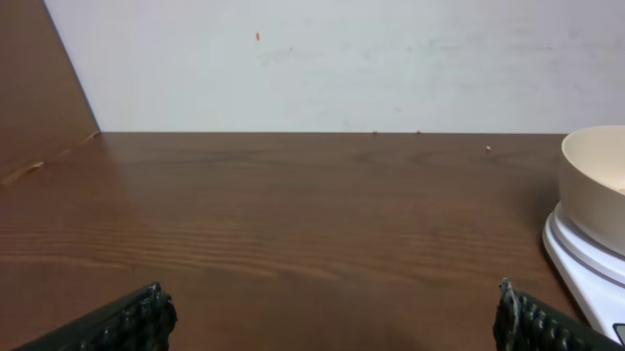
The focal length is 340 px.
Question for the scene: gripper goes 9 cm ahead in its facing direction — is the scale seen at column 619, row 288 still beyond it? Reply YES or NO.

YES

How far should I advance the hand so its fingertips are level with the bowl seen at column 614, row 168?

10.0 in

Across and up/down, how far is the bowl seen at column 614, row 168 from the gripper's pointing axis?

11.4 in to the right and 2.5 in down

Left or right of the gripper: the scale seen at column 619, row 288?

Right

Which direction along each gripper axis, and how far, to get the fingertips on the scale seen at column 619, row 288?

8.8 in to the right, 4.6 in down and 5.3 in forward

